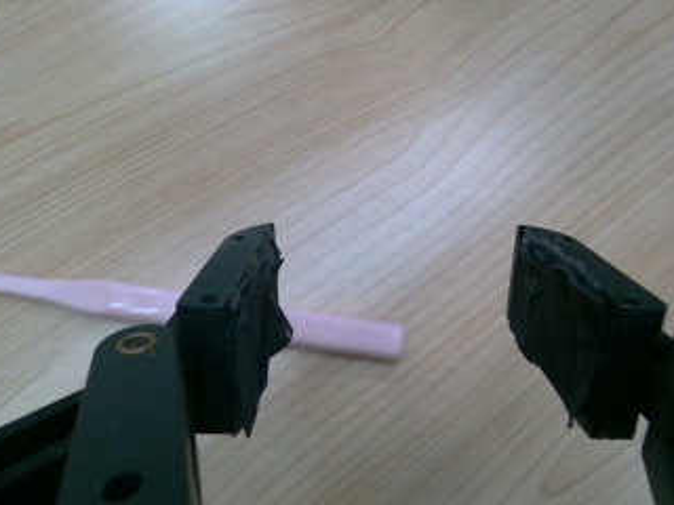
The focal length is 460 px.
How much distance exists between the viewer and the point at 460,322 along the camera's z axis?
165 millimetres

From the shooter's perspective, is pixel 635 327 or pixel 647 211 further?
pixel 647 211

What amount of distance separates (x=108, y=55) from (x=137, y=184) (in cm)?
6.4

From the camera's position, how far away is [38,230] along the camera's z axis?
0.564 feet

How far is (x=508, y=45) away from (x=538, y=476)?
0.178m

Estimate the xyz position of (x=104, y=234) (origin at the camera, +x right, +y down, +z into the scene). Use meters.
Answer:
(-0.086, -0.007, 0.172)

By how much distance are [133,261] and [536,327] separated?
0.139m

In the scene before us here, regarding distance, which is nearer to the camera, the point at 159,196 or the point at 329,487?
the point at 329,487

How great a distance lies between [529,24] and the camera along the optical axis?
208 millimetres

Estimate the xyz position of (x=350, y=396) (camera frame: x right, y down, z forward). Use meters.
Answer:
(0.005, 0.049, 0.157)

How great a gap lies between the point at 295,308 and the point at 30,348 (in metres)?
0.092

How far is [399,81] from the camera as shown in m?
0.197

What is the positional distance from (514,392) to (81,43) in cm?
22.5

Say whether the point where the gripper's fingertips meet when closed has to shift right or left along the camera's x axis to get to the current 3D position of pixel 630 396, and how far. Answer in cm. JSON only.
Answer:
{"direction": "right", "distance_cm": 3.6}

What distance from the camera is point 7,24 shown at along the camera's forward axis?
0.657ft

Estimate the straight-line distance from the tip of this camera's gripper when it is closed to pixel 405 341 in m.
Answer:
0.061

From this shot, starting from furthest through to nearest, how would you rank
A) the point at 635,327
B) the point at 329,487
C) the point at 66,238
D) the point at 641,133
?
the point at 641,133
the point at 66,238
the point at 329,487
the point at 635,327

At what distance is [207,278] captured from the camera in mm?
82

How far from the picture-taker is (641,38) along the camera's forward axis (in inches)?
8.19

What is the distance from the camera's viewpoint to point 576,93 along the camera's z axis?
0.197 m

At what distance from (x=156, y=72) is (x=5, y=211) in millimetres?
80

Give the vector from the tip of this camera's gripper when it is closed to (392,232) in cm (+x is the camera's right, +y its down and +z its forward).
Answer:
(0.8, -1.0, 6.4)

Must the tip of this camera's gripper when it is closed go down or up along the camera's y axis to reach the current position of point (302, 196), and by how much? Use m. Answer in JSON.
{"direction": "up", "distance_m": 0.024}

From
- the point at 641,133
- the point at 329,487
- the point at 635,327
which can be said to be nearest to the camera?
the point at 635,327

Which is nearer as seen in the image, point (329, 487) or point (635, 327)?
point (635, 327)

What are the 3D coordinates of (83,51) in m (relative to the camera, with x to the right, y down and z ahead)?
(-0.108, -0.086, 0.197)

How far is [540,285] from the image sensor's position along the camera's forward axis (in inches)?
3.64
